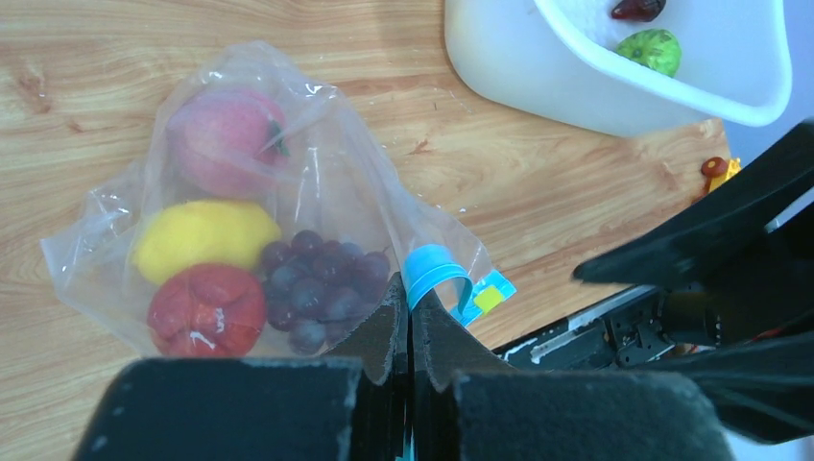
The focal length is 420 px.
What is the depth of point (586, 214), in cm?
46.9
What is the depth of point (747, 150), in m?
0.640
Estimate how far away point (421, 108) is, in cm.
39.0
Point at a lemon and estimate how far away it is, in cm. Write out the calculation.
Location: (202, 230)
Opposite edges: (134, 249), (278, 227)
Apparent size = √((278 - 134)² + (249 - 227)²) = 146 px
Real size ≈ 8.4 cm
Depth = focal length × real size / apparent size = 420 × 8.4 / 146 = 24.2 cm
